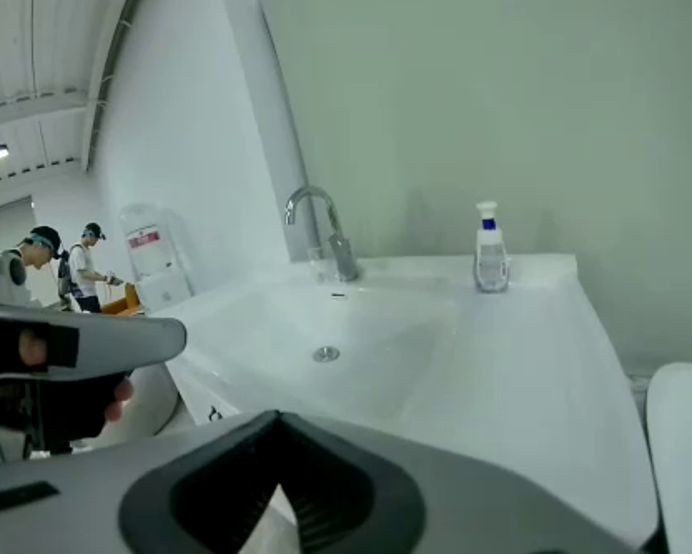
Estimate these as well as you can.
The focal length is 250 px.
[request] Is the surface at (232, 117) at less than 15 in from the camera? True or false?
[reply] False.
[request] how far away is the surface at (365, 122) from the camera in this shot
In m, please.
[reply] Roughly 0.709 m.
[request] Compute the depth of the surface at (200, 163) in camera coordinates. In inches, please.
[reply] Roughly 37.4 in.
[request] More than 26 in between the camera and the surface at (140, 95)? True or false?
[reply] True.
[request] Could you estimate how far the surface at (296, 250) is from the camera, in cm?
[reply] Roughly 86.5 cm.
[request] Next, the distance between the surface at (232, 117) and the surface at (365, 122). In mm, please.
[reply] Roughly 477 mm.
